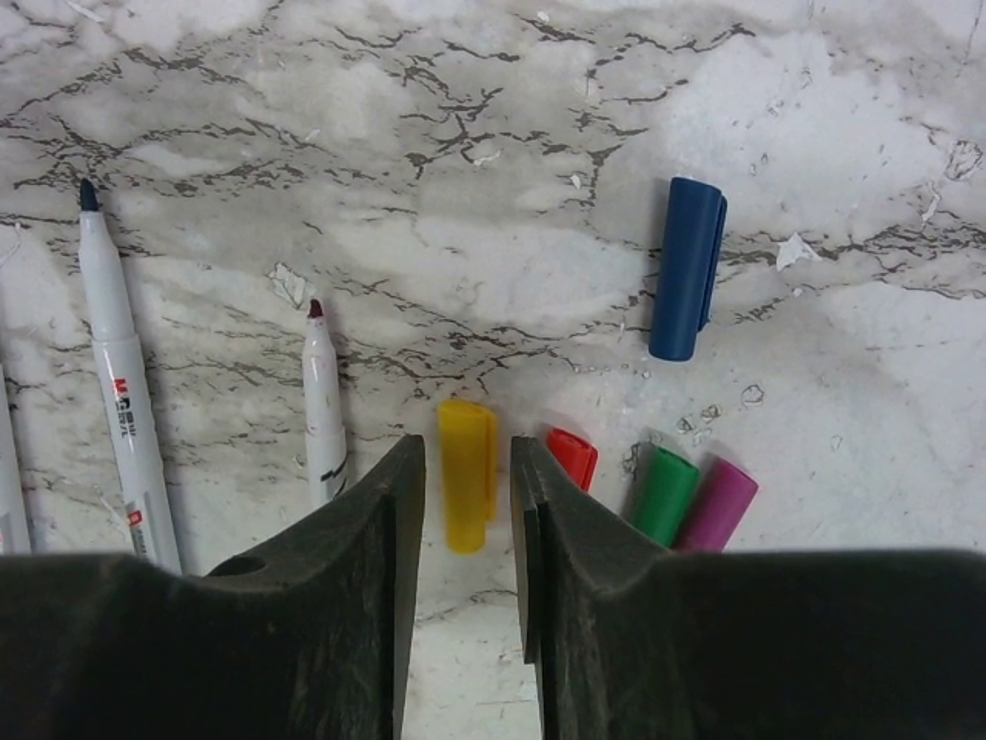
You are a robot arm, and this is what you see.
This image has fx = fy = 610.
For the yellow cap at (467, 424), the width is 14 millimeters.
The blue cap at (697, 204) measures 13 millimeters across.
The maximum extent of the blue cap at (697, 204) is roughly 41 millimeters.
